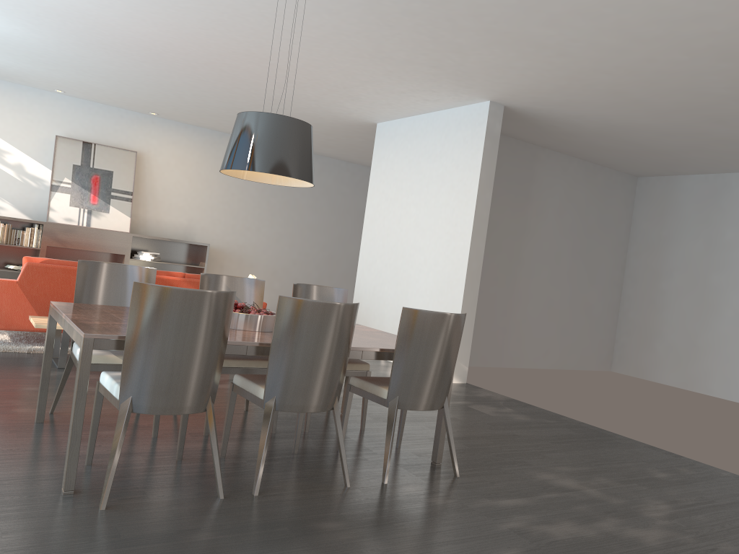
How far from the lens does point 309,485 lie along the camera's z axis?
3.31 metres

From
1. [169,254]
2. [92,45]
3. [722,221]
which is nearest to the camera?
[92,45]

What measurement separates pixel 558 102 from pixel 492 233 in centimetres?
229

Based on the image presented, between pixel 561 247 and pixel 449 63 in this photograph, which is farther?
pixel 561 247

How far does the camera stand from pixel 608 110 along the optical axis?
6.82m

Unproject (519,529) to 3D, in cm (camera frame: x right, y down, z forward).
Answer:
(73, 125, 311)

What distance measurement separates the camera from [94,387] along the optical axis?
4738 mm

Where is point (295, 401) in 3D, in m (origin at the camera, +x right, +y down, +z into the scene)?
(-0.37, 0.66, 3.22)

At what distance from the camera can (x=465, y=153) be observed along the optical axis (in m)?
7.30

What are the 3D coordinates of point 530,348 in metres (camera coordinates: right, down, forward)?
(2.33, 1.11, 9.24)

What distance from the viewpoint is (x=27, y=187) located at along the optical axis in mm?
9728

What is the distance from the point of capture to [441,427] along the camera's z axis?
3946mm

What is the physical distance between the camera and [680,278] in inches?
373

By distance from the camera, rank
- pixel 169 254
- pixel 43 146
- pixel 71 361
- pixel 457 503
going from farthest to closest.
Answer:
pixel 169 254, pixel 43 146, pixel 71 361, pixel 457 503

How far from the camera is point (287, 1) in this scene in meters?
5.05

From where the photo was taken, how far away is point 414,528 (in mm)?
2945

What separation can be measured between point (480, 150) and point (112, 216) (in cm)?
611

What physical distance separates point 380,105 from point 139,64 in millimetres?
2892

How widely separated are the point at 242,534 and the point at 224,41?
4.99m

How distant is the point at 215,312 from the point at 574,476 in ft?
8.61

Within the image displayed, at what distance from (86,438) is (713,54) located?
17.0 ft

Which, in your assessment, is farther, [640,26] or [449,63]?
[449,63]

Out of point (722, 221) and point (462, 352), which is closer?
point (462, 352)
